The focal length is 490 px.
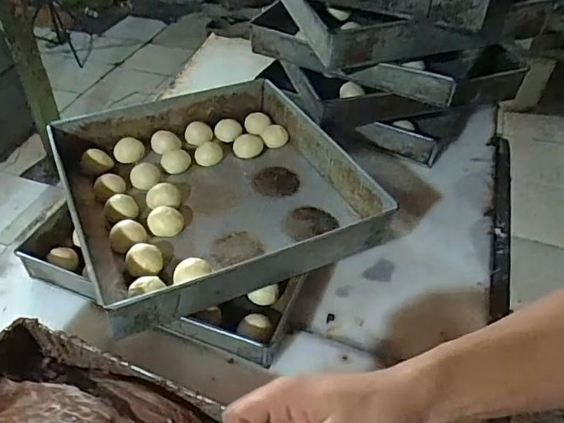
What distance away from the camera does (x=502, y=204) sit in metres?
0.907

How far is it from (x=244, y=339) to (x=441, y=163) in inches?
22.61

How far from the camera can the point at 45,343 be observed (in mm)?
588

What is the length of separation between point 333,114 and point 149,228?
16.16 inches

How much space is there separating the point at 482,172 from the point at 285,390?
750 millimetres

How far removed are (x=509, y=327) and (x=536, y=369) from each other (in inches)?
1.33

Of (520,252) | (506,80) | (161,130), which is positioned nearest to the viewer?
(161,130)

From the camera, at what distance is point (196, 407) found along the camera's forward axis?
1.772 feet

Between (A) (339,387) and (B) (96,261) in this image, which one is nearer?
(A) (339,387)

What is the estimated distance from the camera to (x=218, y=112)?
0.932 m

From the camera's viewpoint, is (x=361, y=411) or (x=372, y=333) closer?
(x=361, y=411)

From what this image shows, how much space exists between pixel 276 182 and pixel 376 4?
0.332 m

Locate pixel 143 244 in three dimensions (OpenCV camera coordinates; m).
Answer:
(-0.191, 0.045, 0.661)

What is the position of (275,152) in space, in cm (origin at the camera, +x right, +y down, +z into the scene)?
(-1.3, -10.7, 88.6)

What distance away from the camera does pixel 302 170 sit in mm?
852

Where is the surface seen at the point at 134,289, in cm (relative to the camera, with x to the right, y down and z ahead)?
(-18.8, 9.9, 60.7)

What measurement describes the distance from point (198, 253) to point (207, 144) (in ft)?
0.808

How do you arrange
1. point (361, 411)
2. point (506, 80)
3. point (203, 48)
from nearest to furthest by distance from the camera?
point (361, 411)
point (506, 80)
point (203, 48)

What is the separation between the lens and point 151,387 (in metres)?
0.534

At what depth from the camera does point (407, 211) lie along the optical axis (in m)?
0.918

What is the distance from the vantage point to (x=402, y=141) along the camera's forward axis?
38.30 inches

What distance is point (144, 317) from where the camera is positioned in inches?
22.38

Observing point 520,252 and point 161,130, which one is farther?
point 520,252
